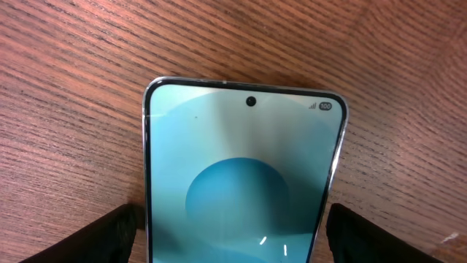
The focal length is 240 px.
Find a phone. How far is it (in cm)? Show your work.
Position in the image: (242, 139)
Edge pixels: (144, 169), (332, 176)
Apparent span = sqrt((332 - 144)**2 + (176 - 169)**2) = 188 px
Physical span ~ 6.9 cm
Distance from the camera = focal length * physical span / apparent span = 240 * 6.9 / 188 = 8.8 cm
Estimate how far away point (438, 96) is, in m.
0.10
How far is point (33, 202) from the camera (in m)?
0.09
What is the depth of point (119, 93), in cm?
8.3
